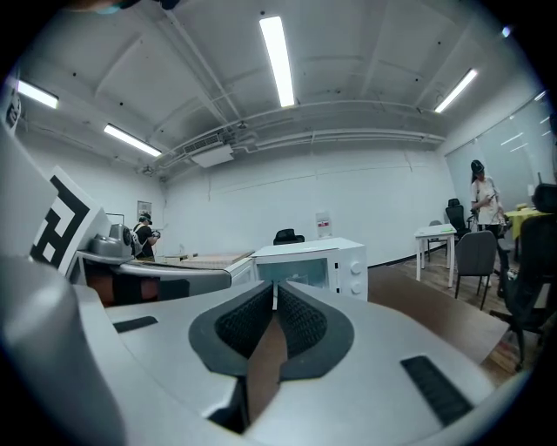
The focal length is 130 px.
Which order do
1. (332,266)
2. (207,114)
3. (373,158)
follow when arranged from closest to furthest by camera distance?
(332,266)
(207,114)
(373,158)

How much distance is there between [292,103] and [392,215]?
2788 mm

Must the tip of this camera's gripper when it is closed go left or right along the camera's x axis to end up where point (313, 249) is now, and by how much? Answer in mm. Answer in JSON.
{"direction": "right", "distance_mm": 150}

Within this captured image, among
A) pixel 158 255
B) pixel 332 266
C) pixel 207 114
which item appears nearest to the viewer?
pixel 332 266

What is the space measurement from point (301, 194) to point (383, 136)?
2176mm

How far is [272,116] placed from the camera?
2.26 metres

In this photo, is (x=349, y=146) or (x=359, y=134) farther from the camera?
(x=349, y=146)

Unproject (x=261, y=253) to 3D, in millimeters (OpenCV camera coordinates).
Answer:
(-67, 153, 556)

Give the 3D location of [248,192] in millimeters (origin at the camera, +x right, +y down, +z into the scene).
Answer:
(-630, -585, 2845)

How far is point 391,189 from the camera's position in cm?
228.1

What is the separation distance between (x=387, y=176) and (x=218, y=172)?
3.97 m

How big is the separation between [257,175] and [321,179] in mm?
1392

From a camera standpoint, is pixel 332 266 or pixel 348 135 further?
pixel 348 135

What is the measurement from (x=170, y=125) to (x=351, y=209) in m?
4.10

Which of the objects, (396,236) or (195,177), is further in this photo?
(195,177)

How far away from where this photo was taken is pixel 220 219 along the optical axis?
2916 millimetres

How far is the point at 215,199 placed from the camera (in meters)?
2.99

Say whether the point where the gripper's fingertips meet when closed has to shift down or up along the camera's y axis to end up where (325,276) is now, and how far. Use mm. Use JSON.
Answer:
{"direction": "down", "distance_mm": 206}

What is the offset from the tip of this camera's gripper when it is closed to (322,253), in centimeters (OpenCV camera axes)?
(17.5, 7.5, 35.7)

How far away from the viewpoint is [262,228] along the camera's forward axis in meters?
2.72

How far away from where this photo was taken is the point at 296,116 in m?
2.21

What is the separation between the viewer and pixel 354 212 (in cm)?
239.9

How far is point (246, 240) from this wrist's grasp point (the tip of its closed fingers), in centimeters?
276.5

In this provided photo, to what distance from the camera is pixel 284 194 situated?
2.69 meters

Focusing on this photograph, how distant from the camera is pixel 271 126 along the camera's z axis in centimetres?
241.3

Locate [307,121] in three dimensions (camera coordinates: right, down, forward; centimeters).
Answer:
(64.6, -203.9, 236.7)

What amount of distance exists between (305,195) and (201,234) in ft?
8.61
